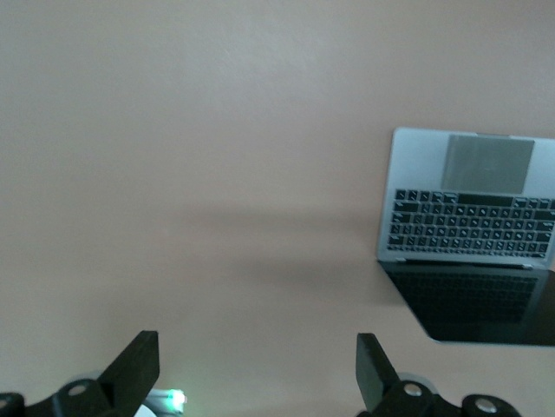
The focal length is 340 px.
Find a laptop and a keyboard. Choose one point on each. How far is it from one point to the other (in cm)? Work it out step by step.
Laptop: pixel (466, 241), depth ≈ 54.0 cm
Keyboard: pixel (434, 221), depth ≈ 52.9 cm
Offset in the image plane ≈ 6.5 cm
Depth offset = 54.0 - 52.9 = 1.1 cm
Distance = √(offset in the image plane² + depth offset²) = √(6.5² + 1.1²) = 6.6 cm
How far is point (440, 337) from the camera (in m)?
0.358
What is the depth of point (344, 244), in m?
0.540
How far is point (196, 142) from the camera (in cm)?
49.2
